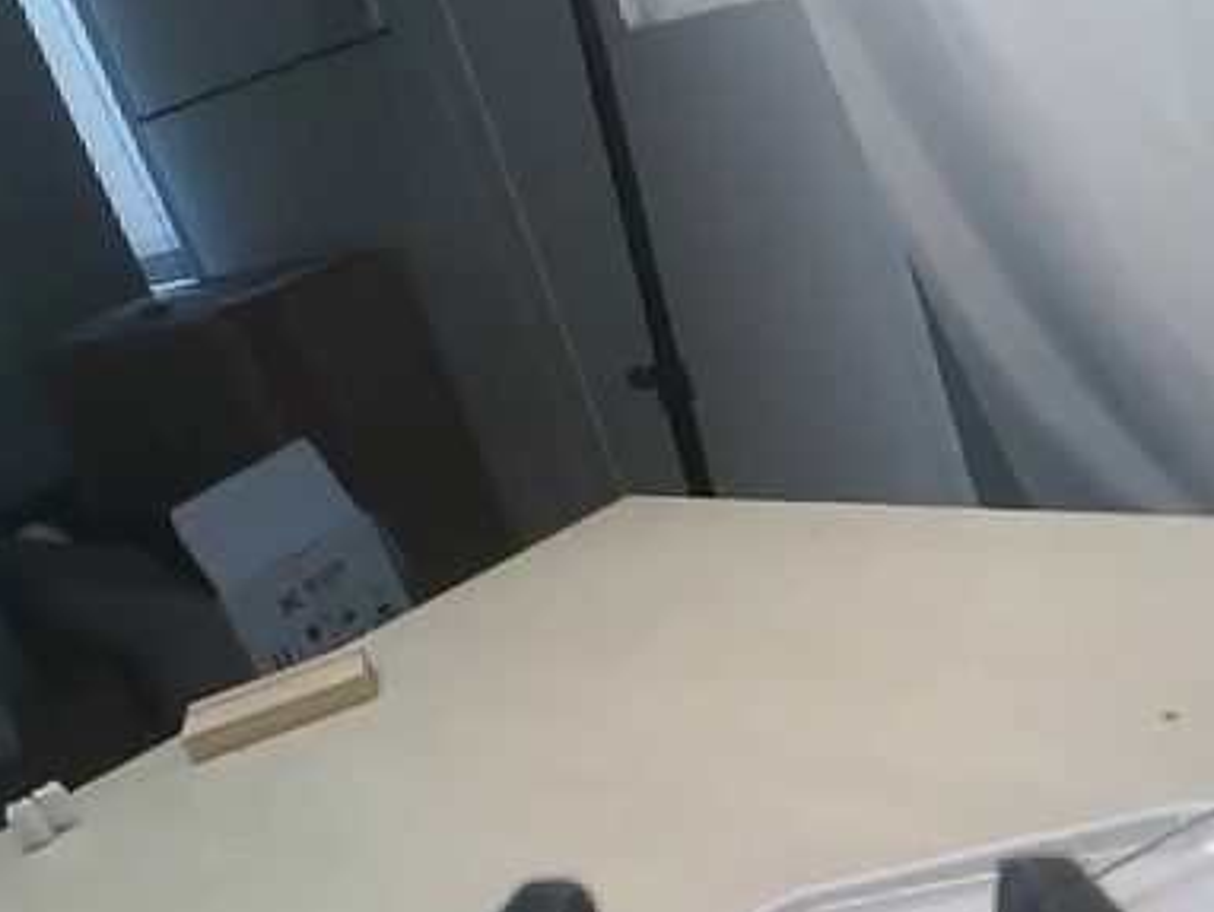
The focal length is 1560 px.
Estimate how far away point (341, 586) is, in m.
1.819
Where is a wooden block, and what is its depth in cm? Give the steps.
Pixel: (246, 716)
Endpoints: (181, 739), (372, 669)
Apparent size = √((372 - 181)² + (739 - 669)²) = 203 px
True size ≈ 11.8 cm
Distance = focal length × true size / apparent size = 1560 × 11.8 / 203 = 90.7 cm
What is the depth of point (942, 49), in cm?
111.8
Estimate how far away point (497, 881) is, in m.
0.688
